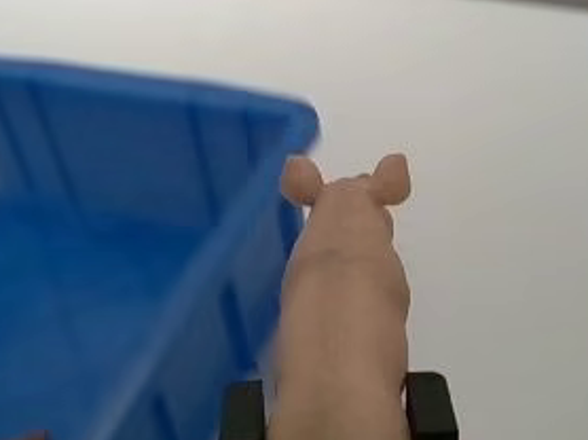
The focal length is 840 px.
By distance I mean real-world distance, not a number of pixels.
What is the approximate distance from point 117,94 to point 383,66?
0.567ft

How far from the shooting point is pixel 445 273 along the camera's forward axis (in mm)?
334

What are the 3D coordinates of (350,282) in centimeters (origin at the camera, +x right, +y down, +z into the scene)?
(1.2, 1.3, 17.1)

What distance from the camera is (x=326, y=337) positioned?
16.5 centimetres

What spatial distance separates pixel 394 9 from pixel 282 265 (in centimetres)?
23.5

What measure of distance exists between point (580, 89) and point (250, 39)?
18.8 cm

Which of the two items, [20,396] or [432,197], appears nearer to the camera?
[20,396]

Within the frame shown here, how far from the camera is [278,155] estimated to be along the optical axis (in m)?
0.28

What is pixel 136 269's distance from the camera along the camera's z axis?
1.138 feet

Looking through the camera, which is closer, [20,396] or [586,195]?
[20,396]

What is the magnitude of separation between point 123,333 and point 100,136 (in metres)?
0.08

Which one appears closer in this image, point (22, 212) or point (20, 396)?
point (20, 396)

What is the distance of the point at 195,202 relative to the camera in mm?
348

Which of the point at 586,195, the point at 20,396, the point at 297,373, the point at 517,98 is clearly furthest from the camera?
the point at 517,98

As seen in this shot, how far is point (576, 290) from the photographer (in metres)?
0.32

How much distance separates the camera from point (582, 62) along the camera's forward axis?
42.9cm

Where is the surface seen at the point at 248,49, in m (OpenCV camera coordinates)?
(-0.026, -0.098, 0.476)

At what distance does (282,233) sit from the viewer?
0.30 m

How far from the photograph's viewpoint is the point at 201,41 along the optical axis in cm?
49.0

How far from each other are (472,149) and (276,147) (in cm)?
13.9

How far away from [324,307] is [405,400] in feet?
0.08

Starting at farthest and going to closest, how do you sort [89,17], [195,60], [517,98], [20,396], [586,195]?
1. [89,17]
2. [195,60]
3. [517,98]
4. [586,195]
5. [20,396]

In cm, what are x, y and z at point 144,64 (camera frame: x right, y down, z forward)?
(-8.5, -8.9, 47.7)
